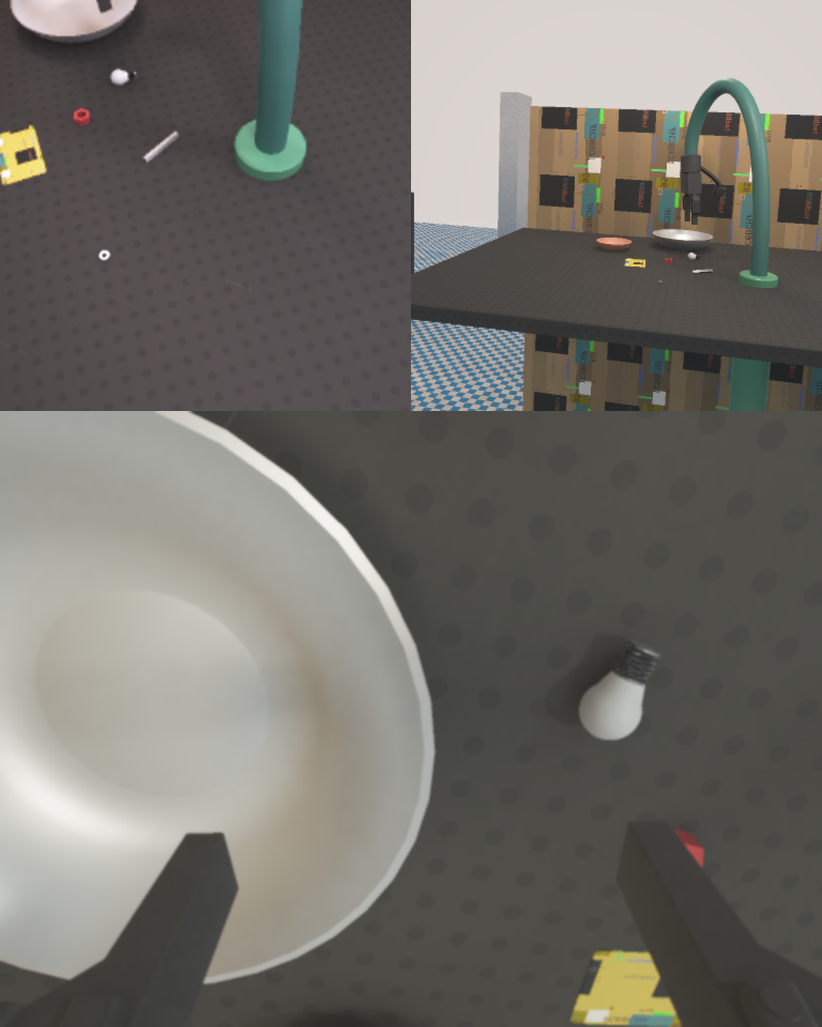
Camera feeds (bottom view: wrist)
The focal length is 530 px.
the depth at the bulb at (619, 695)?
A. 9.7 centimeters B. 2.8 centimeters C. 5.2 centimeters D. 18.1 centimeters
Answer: D. 18.1 centimeters
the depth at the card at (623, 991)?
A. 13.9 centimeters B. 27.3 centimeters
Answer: B. 27.3 centimeters
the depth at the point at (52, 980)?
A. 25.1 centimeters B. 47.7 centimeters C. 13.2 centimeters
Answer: A. 25.1 centimeters
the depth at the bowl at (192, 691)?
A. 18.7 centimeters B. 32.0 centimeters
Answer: A. 18.7 centimeters
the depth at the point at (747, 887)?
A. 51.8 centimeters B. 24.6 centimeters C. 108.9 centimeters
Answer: B. 24.6 centimeters
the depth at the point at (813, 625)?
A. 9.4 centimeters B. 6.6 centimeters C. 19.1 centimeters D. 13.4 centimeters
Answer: C. 19.1 centimeters
